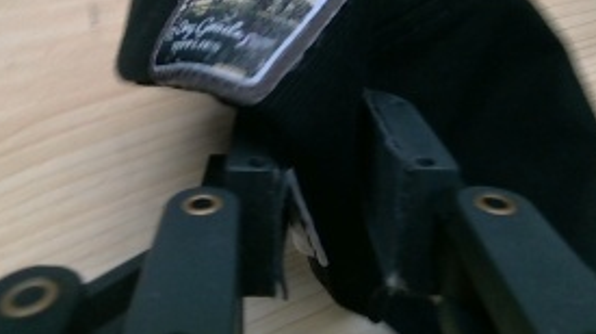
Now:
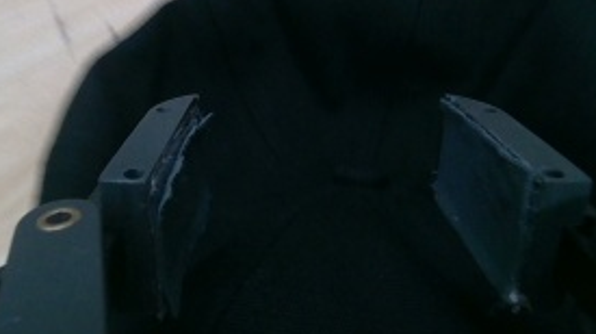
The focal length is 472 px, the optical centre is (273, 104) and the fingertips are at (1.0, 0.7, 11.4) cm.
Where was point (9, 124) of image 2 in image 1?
[27, 80]
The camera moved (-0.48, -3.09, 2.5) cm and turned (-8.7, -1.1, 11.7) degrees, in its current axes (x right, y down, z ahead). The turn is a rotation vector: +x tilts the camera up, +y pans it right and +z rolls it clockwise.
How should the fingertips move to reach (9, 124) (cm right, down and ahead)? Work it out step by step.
Match in image 1: (27, 80)
Lens distortion: small
With the camera's turn undone = (27, 80) rotated by (8.7, 1.1, -11.7) degrees = (29, 58)
Parallax in y = 58 − 124 = -66 px
Pixels from centre = 58 − 104 = -46 px
Depth = (focal length × move down − pixels from centre × move ahead) / parallax = (472 × (-3.09) − (-46) × 2.5) / (-66) = (-1458.48 − (-115)) / (-66) = -1343.48 / (-66) = 20.4 cm
Right of the camera = (x − centre x) × depth / focal length = (9 − 273) × 20.4 / 472 = -11.4 cm
Down from the camera = (y − centre y) × depth / focal length = (124 − 104) × 20.4 / 472 = 0.9 cm
From the fingertips = (right, down, depth) − fingertips = (-11.4, 0.9, 20.4) − (1.0, 0.7, 11.4) = (-12.4, 0.2, 9.0) cm
Between the fingers? no
